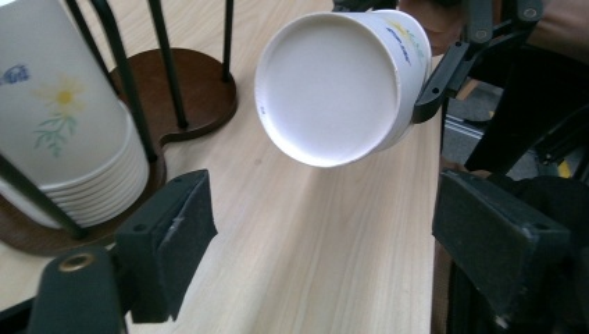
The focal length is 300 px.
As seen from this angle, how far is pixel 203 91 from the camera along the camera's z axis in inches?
10.32

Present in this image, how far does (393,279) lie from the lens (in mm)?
208

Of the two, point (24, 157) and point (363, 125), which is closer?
point (363, 125)

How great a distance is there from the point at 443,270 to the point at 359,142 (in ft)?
0.638

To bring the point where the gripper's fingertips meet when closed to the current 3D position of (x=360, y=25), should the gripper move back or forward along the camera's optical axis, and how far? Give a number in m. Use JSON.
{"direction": "back", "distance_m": 0.022}

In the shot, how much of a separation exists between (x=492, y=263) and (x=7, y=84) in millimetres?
159

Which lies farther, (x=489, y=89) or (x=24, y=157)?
(x=489, y=89)

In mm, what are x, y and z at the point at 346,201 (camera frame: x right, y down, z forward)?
(41, 27, 237)

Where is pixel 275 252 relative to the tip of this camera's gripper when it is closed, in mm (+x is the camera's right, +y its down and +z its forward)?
(-22, 50, 90)

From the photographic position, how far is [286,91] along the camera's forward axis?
11.1 centimetres

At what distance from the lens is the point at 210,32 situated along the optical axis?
32.9 centimetres

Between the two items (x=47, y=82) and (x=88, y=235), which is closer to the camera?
(x=47, y=82)

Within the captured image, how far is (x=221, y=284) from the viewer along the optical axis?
0.186m

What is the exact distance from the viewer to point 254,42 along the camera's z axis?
13.11 inches

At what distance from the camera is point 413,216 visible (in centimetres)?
24.0

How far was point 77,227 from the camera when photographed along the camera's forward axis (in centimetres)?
16.7

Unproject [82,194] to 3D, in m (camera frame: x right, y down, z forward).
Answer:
(-0.110, 0.014, 0.156)

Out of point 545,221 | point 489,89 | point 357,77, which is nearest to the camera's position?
point 545,221

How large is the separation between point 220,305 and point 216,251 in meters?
0.033

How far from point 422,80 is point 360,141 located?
5.9 cm

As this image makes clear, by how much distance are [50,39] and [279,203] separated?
15.8cm

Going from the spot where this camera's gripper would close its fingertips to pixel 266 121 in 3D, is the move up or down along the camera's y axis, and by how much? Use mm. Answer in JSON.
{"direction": "up", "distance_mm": 25}

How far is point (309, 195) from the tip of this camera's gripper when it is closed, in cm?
12.1

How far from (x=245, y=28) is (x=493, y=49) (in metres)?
0.268

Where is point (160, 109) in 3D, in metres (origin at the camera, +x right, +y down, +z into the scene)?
(-0.108, -0.047, 0.242)

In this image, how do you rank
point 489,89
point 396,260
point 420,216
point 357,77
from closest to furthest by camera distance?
point 357,77 → point 396,260 → point 420,216 → point 489,89

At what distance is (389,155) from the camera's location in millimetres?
273
